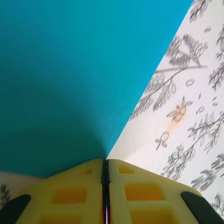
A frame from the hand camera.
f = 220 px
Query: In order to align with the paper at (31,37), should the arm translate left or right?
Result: I'm going with left.
